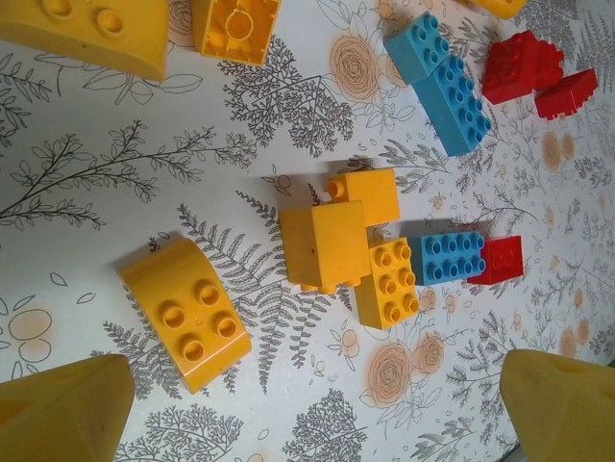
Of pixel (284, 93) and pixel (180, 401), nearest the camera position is pixel (180, 401).
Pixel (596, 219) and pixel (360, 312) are 37.6 centimetres apart.
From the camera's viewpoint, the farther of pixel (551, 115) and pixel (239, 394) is pixel (551, 115).
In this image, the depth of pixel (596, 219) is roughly 43.6 centimetres.
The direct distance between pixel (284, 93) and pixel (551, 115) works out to 30.0 centimetres.
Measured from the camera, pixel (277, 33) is 20.1 centimetres away.
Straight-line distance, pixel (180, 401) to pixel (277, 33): 19.1 centimetres.
